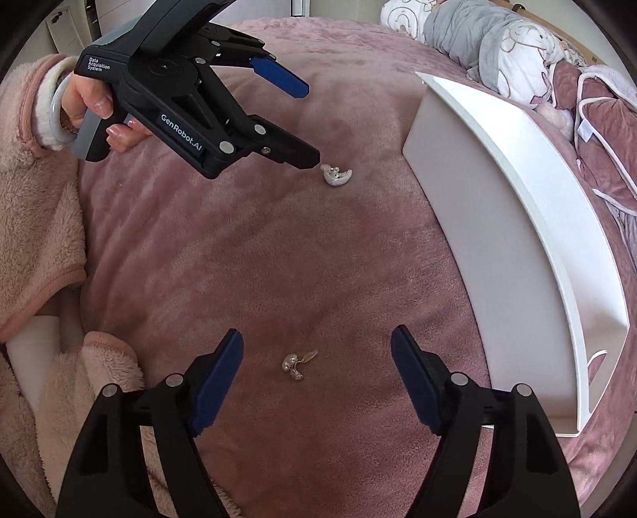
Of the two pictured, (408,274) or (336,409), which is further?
(408,274)

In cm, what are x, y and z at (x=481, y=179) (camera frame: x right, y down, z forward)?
(11.3, -5.9, 13.4)

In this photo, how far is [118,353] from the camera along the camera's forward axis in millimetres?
119

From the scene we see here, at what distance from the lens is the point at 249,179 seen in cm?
20.9

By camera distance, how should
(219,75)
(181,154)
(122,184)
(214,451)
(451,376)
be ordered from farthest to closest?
(219,75), (122,184), (214,451), (181,154), (451,376)

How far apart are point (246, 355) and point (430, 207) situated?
0.674ft

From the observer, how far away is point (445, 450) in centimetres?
4.2

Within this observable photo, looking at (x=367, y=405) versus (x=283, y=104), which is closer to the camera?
(x=367, y=405)

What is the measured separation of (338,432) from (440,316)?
0.114 m

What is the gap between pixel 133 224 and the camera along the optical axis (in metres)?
0.175

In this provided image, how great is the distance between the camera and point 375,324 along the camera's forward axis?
167 mm

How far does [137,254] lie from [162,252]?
1.11 inches

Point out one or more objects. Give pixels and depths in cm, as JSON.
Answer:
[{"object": "pearl earrings", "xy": [295, 365], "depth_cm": 15.2}]

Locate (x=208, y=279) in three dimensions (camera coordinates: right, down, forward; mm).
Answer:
(-83, 11, 172)

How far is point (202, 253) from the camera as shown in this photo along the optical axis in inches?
7.09

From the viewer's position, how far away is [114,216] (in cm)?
17.4

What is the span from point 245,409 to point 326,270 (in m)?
0.115

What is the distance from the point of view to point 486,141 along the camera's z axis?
0.115m
